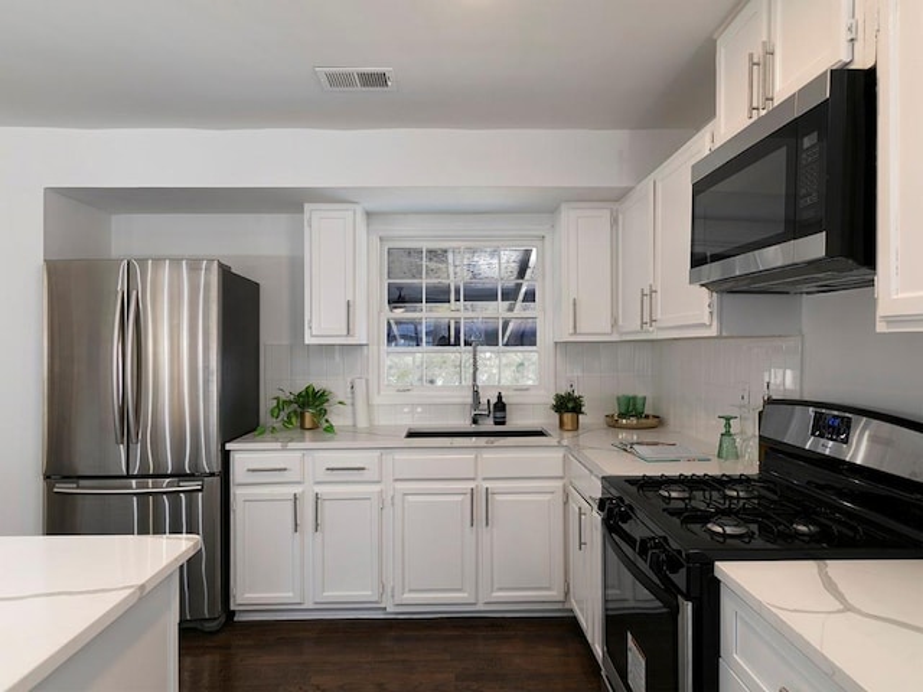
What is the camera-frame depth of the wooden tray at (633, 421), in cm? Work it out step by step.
Edge pixels: (605, 421), (662, 422)
Real size across the line of sight ≈ 31.8 cm
Apparent size = √((662 - 605)² + (422 - 421)²) = 57 px
Focal length ≈ 610 px
Depth = focal length · real size / apparent size = 610 · 31.8 / 57 = 340.3 cm
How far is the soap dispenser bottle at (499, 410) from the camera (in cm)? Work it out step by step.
Edge pixels: (499, 391), (499, 425)
Real size across the line of sight ≈ 20.1 cm
Apparent size = 425 - 391 = 34 px
Depth = focal length · real size / apparent size = 610 · 20.1 / 34 = 360.6 cm
